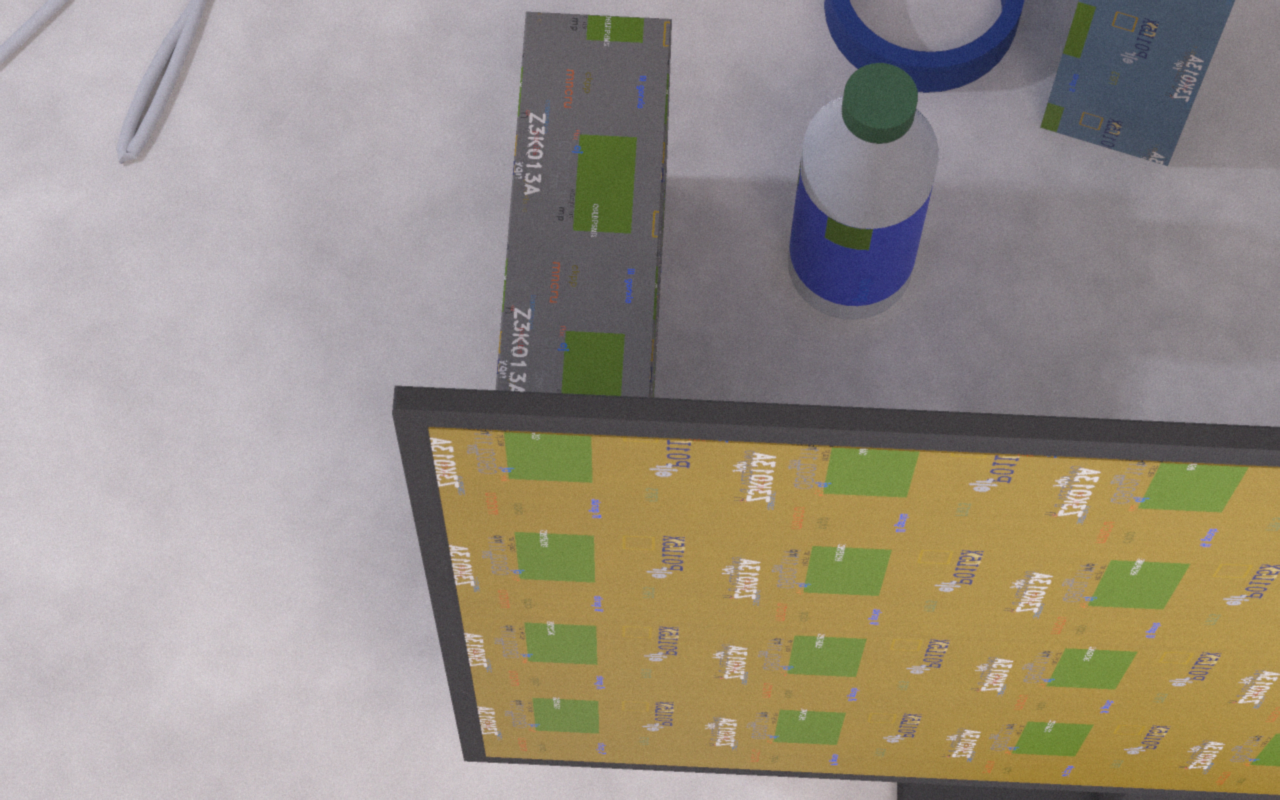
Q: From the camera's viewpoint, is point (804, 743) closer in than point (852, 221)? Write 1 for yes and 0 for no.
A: 1
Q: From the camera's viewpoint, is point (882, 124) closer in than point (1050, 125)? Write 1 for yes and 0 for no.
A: 1
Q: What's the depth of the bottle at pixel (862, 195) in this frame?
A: 44.0 inches
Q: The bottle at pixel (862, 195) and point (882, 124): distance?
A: 1.7 inches
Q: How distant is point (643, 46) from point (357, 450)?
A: 9.0 inches
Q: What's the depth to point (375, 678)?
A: 45.6 inches
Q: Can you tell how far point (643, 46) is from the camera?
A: 43.7 inches
